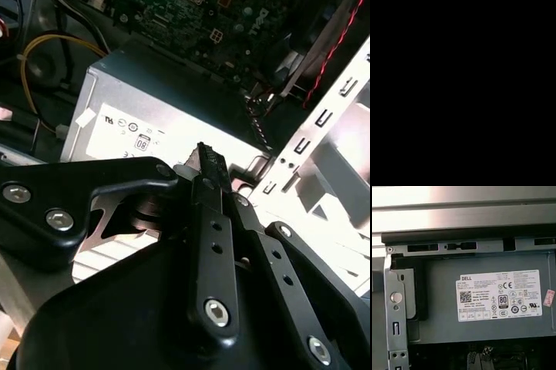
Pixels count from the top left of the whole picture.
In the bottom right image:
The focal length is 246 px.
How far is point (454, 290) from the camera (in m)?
0.223
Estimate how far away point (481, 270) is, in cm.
22.4
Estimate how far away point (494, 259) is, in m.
0.224
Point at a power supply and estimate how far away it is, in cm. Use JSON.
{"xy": [484, 302], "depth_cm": 22.4}
